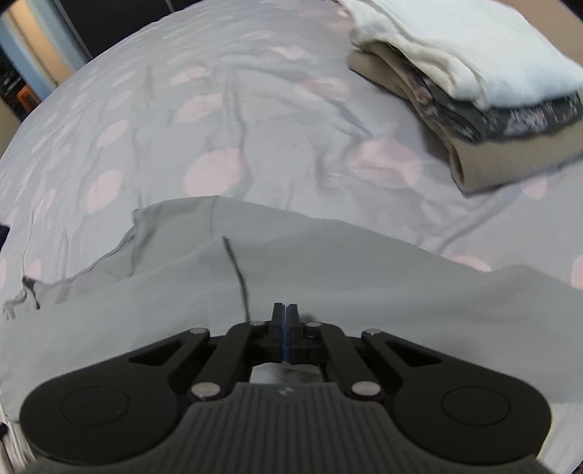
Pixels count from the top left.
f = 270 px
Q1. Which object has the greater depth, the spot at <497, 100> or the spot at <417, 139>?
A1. The spot at <417, 139>.

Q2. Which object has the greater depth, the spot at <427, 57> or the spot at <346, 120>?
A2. The spot at <346, 120>.

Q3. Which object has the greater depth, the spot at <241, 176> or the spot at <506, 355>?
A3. The spot at <241, 176>.

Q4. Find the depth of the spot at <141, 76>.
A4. 479 millimeters.

